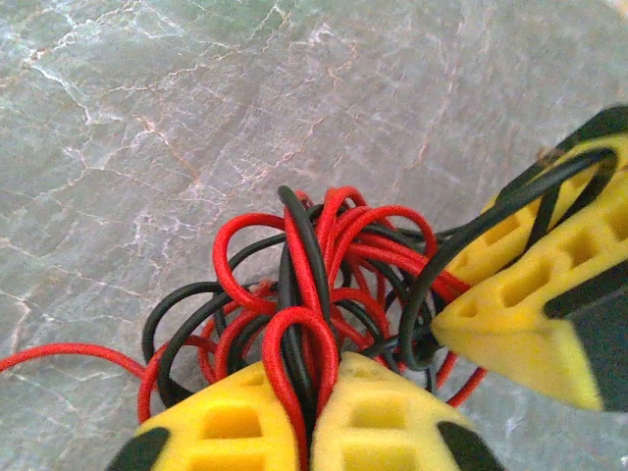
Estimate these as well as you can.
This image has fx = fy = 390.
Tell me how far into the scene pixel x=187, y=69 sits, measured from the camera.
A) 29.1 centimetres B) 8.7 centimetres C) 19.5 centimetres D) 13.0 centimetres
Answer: C
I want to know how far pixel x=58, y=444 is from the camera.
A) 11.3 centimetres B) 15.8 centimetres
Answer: A
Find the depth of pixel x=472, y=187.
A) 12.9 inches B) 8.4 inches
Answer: B
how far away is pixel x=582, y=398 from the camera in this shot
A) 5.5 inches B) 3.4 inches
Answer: B
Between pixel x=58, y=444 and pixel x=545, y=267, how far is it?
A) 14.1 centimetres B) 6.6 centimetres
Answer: A
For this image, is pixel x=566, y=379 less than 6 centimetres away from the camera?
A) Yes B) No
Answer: B
